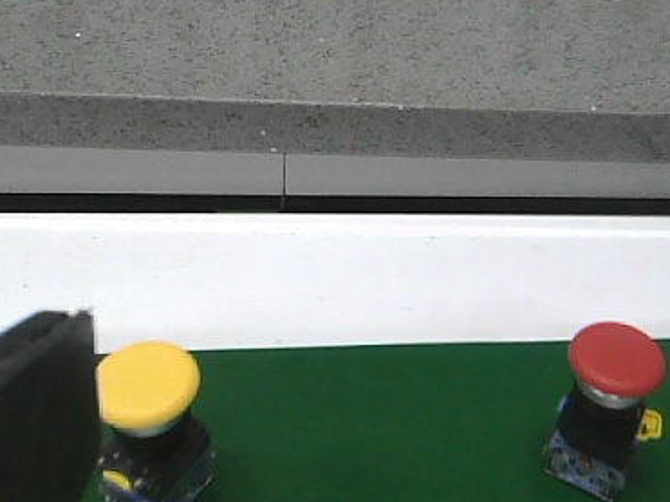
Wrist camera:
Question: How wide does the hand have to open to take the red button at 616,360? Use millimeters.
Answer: Around 38 mm

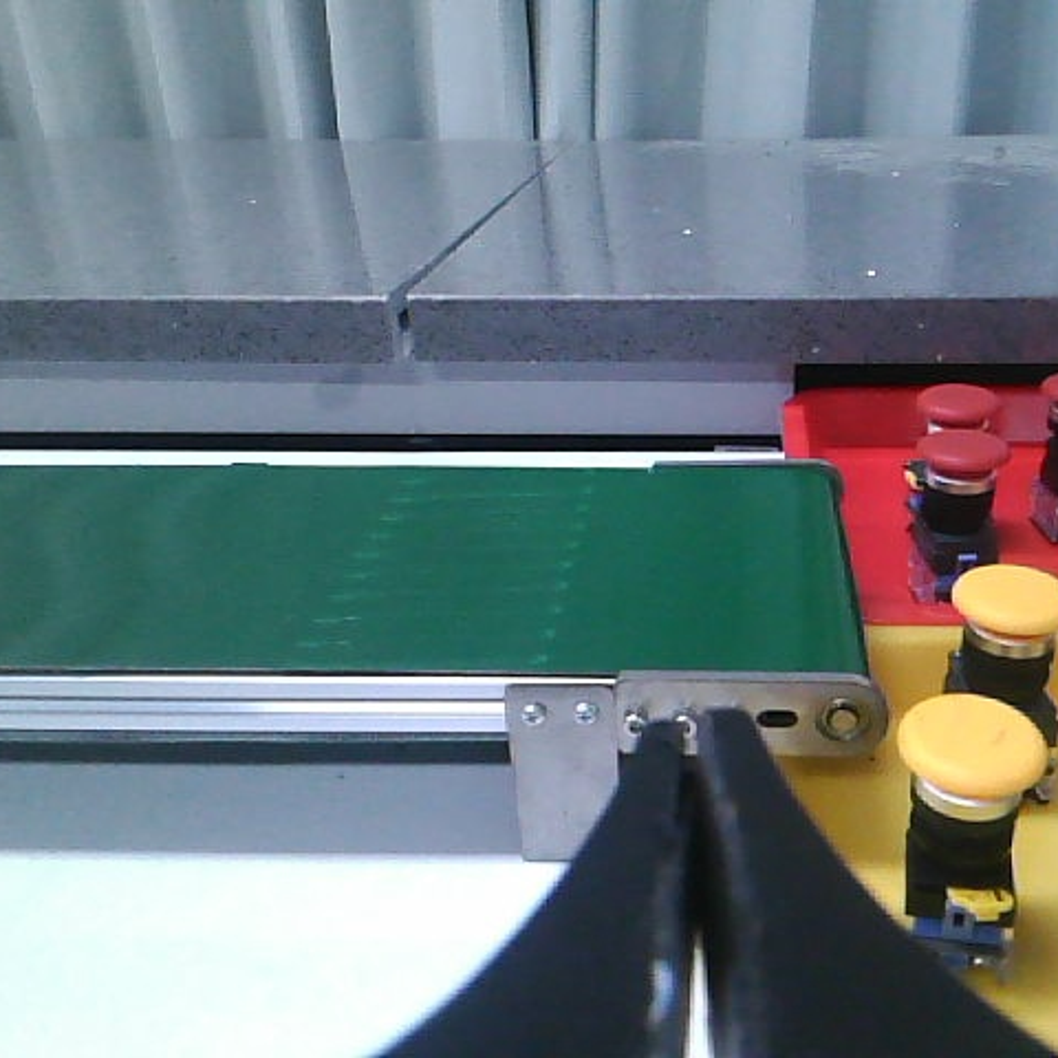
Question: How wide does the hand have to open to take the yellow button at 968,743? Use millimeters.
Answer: Around 37 mm

